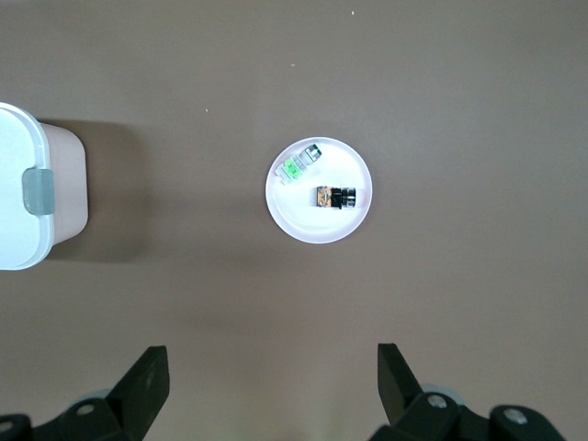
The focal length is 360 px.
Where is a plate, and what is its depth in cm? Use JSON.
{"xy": [303, 223], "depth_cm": 64.3}
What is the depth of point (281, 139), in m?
0.62
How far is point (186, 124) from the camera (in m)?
0.62
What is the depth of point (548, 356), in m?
0.67
